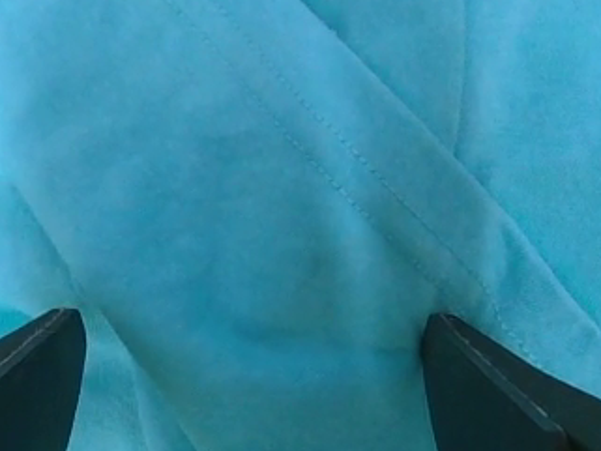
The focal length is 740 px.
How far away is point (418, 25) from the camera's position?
0.142 m

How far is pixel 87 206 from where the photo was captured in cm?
14.6

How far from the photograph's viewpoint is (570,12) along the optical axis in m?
0.140

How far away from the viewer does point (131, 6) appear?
14.5 cm

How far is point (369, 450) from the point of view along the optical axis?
145 mm

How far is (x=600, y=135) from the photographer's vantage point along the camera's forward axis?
140mm

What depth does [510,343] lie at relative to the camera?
14.2 centimetres

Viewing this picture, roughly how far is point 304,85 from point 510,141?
4.1cm

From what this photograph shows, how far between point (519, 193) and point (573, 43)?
30 mm

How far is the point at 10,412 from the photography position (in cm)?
10.7

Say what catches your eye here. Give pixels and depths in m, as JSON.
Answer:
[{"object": "folded-in sleeve", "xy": [276, 152], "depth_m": 0.144}]

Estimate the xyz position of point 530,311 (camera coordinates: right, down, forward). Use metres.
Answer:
(0.043, 0.016, 0.141)

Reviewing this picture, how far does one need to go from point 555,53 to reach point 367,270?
0.177 feet

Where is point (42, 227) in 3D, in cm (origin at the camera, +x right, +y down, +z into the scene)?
(-5.4, 0.0, 15.0)
